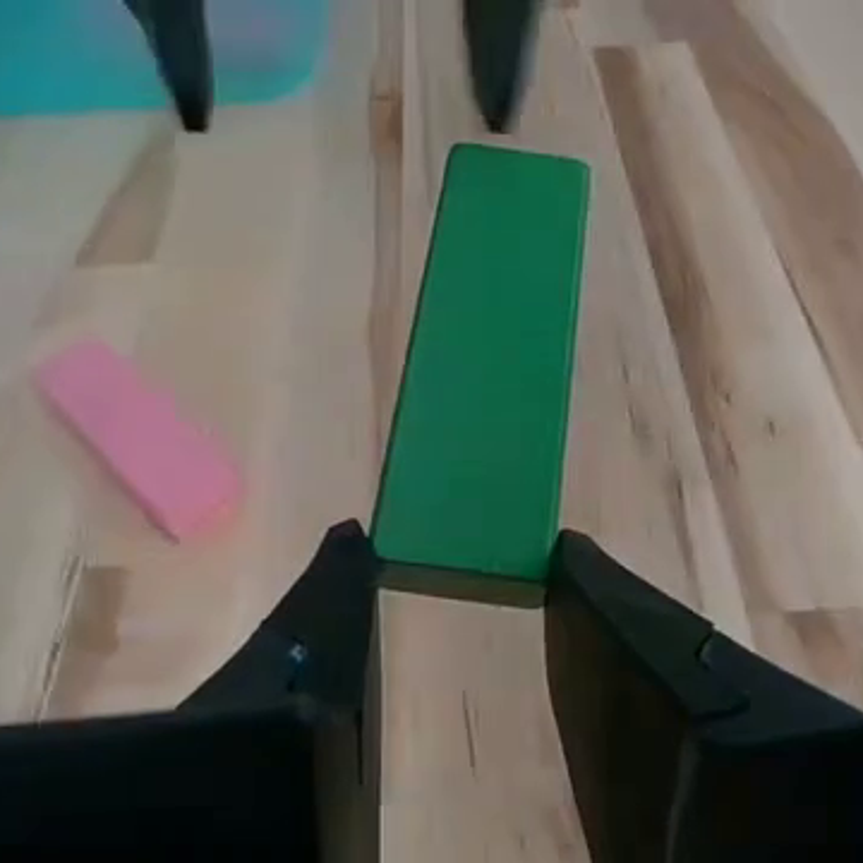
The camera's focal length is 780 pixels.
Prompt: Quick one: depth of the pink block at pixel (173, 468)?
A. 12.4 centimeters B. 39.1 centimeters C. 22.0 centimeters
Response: C.

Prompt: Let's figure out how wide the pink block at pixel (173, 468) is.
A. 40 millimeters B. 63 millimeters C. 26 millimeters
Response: C.

